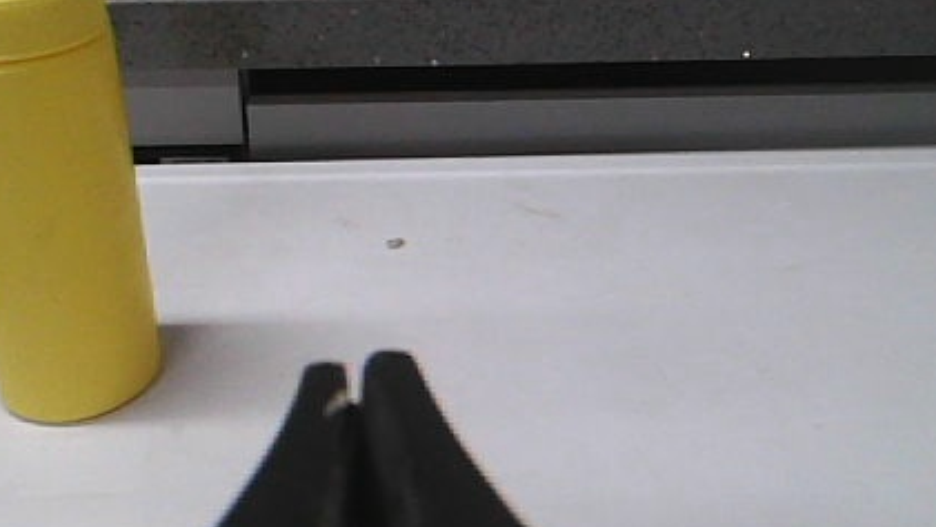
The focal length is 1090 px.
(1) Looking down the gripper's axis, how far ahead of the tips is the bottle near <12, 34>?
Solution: 23.0 centimeters
